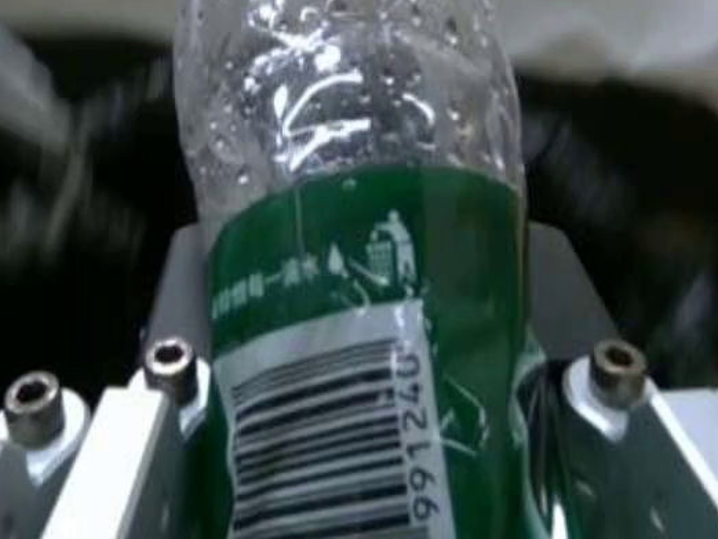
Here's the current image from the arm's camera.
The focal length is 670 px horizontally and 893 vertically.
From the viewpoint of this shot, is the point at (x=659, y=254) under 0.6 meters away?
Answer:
no
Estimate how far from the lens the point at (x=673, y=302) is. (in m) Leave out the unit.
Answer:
0.924
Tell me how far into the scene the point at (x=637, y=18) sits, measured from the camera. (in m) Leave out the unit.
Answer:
0.704
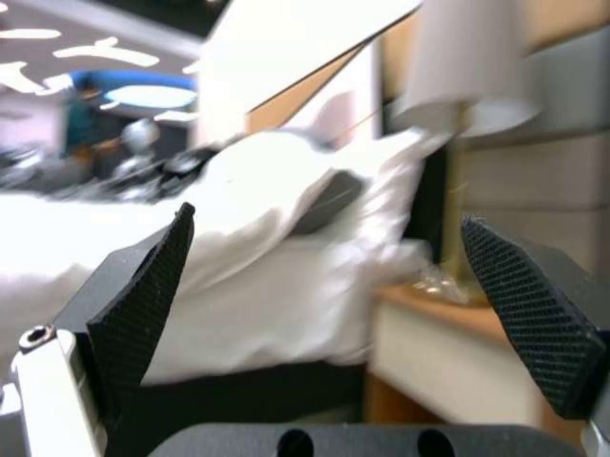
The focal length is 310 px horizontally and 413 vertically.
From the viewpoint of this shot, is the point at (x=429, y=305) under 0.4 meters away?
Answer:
no
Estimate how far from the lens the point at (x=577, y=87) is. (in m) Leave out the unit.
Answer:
0.671
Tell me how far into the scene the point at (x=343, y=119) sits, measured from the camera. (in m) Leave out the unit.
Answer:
1.256
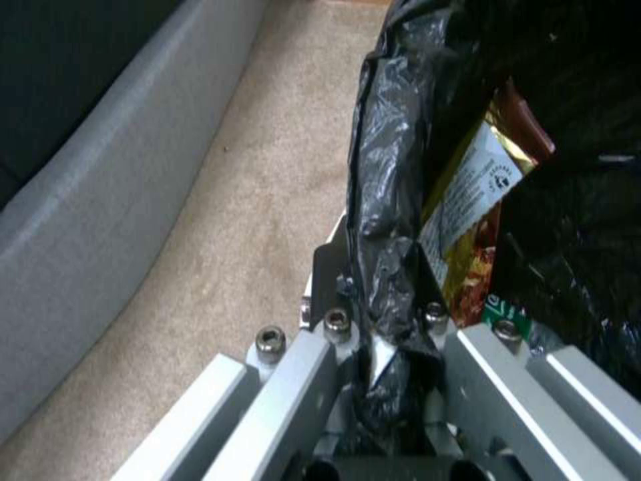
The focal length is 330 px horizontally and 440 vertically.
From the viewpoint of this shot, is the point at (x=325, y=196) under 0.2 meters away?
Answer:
no
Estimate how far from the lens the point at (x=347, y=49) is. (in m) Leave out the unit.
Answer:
0.746
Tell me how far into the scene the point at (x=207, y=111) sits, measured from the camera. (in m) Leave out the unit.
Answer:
0.608
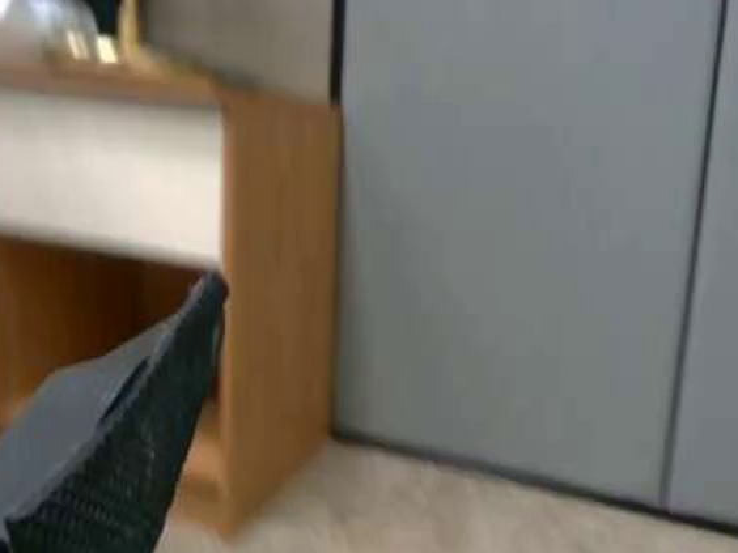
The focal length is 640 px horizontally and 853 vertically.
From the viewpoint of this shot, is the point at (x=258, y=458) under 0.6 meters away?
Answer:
no
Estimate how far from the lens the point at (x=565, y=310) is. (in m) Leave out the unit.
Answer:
0.932
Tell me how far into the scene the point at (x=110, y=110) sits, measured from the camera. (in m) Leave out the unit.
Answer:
0.811
